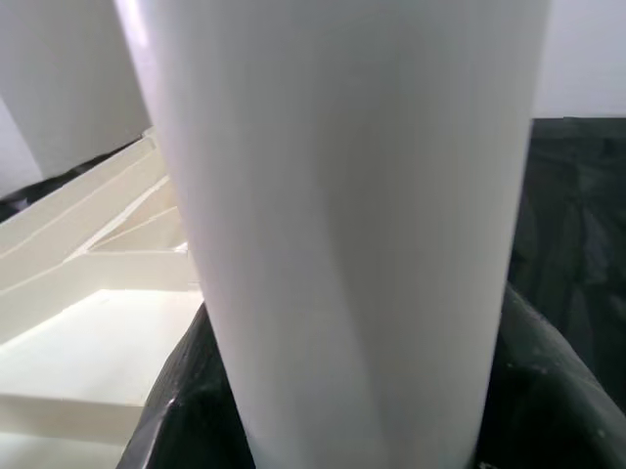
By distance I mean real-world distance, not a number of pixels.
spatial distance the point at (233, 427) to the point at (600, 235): 327 millimeters.
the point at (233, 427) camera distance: 61 millimeters.
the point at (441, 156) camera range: 46 millimeters.
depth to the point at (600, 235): 296 millimeters.
